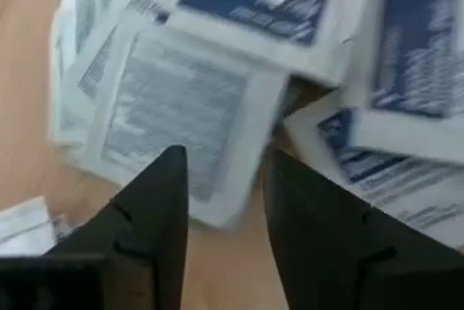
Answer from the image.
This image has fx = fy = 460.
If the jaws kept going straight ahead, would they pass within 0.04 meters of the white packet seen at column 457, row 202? no
